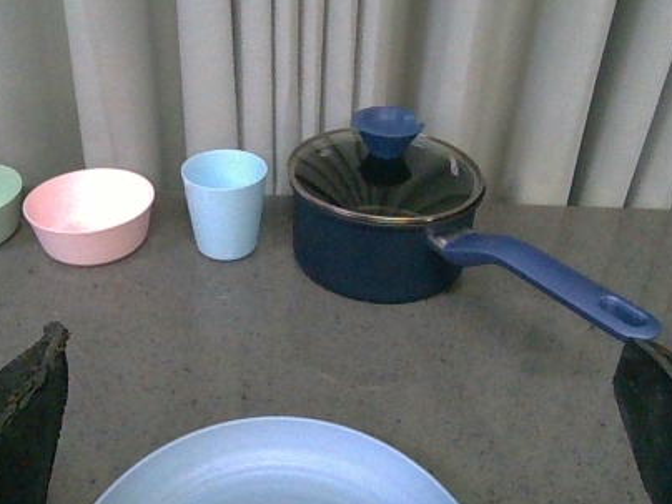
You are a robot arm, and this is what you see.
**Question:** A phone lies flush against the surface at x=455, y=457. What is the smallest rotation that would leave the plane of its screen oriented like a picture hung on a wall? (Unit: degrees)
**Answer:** 90

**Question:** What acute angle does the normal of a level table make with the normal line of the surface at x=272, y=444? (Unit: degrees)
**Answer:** 46

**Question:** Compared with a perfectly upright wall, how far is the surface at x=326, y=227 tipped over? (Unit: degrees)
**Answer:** 7

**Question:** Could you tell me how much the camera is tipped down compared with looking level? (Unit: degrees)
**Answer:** 33

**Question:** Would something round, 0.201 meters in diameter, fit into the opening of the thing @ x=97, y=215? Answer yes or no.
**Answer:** no

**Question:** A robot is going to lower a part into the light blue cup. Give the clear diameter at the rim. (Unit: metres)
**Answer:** 0.075

